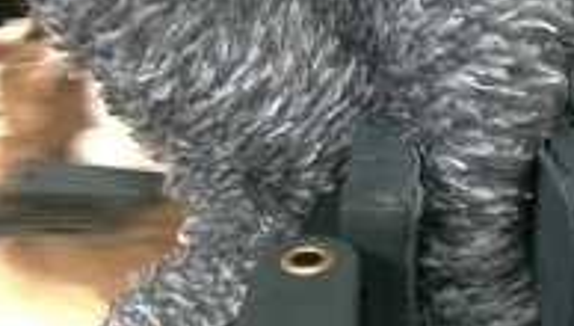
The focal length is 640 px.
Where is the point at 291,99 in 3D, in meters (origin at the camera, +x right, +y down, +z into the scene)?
(0.001, -0.010, 0.098)

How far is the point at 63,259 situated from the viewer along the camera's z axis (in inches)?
10.22

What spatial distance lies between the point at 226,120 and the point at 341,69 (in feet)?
0.064

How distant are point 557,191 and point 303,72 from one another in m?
0.041

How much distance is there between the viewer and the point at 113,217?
0.580 ft

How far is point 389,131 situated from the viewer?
97 mm

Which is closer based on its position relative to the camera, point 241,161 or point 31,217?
point 241,161

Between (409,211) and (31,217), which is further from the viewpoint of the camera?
(31,217)

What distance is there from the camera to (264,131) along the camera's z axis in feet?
0.323

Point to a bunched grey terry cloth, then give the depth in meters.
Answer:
[451,13], 0.083 meters

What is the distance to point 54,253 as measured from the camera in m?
0.262

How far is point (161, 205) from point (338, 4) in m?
0.096

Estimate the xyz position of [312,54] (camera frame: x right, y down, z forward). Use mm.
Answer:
(4, -17, 99)

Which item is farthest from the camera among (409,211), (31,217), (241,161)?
(31,217)

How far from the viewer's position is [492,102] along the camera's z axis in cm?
8.4

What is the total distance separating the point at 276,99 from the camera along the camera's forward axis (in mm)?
97

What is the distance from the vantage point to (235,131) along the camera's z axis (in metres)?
0.098

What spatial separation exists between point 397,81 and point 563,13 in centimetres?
2.5
